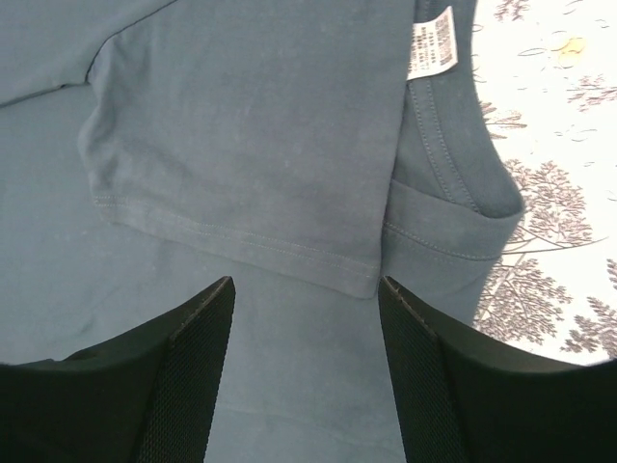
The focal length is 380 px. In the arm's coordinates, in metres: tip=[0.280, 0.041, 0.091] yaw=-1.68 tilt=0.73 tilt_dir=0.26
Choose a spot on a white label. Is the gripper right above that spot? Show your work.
White label: pixel (434, 40)
Where the gripper would land: (348, 243)
Error right in the picture ≈ 0.042 m
Error up in the picture ≈ 0.105 m
Picture right, in the arm's axes = (cos(yaw), sin(yaw)) = (cos(-1.68), sin(-1.68)) = (-0.109, -0.994)
Picture up, in the arm's axes = (-sin(yaw), cos(yaw)) = (0.994, -0.109)
Move = error right × picture right + error up × picture up = 0.042 × (-0.109, -0.994) + 0.105 × (0.994, -0.109) = (0.100, -0.053) m
New position = tip + move = (0.280, 0.041) + (0.100, -0.053) = (0.380, -0.012) m
Distance to move = √(0.100² + (-0.053)²) = 0.113 m
Lined up (within 0.02 m)? 0.113 ≥ 0.02, so no
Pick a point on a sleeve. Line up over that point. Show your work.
Sleeve: pixel (52, 40)
Where the gripper would land: (348, 243)
Error right in the picture ≈ -0.206 m
Error up in the picture ≈ 0.127 m
Picture right, in the arm's axes = (cos(yaw), sin(yaw)) = (cos(-1.68), sin(-1.68)) = (-0.109, -0.994)
Picture up, in the arm's axes = (-sin(yaw), cos(yaw)) = (0.994, -0.109)
Move = error right × picture right + error up × picture up = -0.206 × (-0.109, -0.994) + 0.127 × (0.994, -0.109) = (0.149, 0.191) m
New position = tip + move = (0.280, 0.041) + (0.149, 0.191) = (0.429, 0.232) m
Distance to move = √(0.149² + 0.191²) = 0.242 m
Already lined up (within 0.02 m)? 0.242 ≥ 0.02, so no
